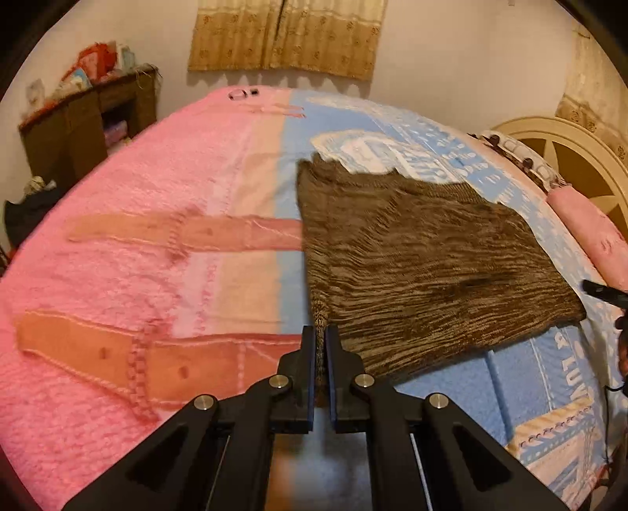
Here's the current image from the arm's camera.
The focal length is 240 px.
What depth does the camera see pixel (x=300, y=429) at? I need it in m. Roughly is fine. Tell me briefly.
Somewhere near 0.07 m.

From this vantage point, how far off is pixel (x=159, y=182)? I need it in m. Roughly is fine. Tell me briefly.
About 0.21 m from the camera.

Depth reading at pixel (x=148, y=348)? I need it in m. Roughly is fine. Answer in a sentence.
It's about 0.11 m away.

